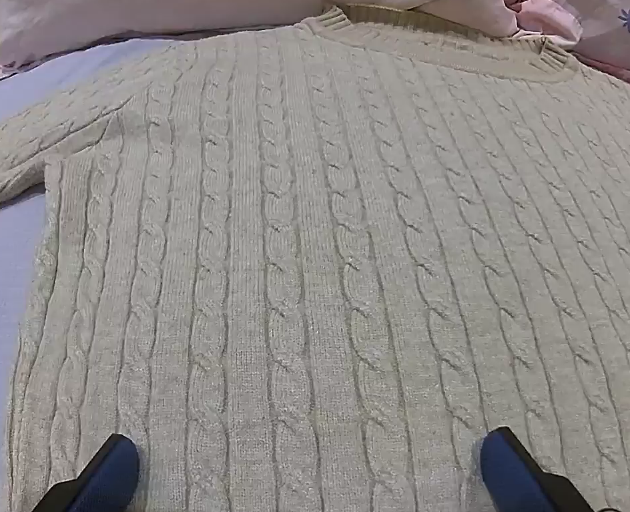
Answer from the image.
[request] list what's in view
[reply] Cream knit sweater, pale bluish sheet, pink and white fabric at the top, and two blue and black gripper fingertips.
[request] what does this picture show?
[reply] A cream cable-knit sweater spread out on what looks like a bed, seen from a gripper camera with two fingertips at the bottom edge.
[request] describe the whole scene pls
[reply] A cream cable-knit sweater is laid out on a pale bluish sheet, with its neckline toward the top and a sleeve out to the left. Pink and white fabric, partly patterned, sits behind it along the top edge. Two dark blue and black gripper fingertips poke in at the bottom.
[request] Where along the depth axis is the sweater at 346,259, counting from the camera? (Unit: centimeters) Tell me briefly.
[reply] 14.6 cm or so.
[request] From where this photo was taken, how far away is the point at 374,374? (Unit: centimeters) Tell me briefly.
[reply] 11.9 cm or so.
